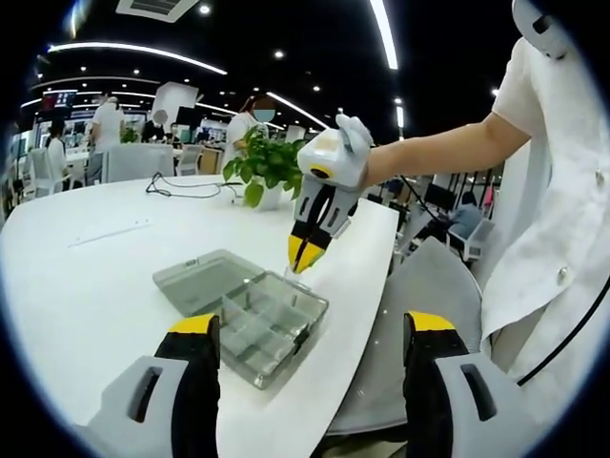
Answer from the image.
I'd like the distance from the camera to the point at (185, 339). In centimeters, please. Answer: 6.3
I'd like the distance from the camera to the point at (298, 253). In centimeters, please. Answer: 25.9
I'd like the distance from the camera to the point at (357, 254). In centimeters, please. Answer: 58.9
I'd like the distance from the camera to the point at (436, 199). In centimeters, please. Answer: 313.8
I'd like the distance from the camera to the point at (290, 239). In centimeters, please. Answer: 26.6
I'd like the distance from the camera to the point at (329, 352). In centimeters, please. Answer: 24.3
